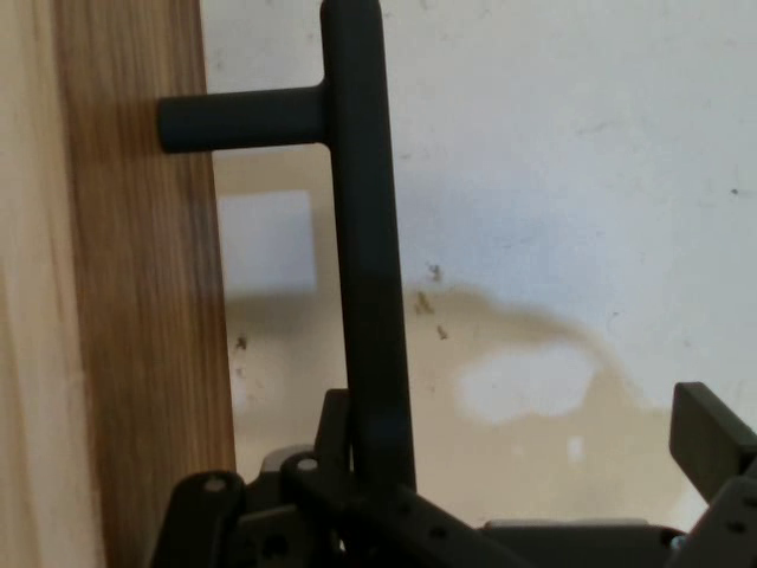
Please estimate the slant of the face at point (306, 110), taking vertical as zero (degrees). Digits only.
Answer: 78
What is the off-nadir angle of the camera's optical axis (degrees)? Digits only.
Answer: 2
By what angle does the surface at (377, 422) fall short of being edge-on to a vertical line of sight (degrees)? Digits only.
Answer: 79
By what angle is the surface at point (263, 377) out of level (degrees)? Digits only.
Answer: 0
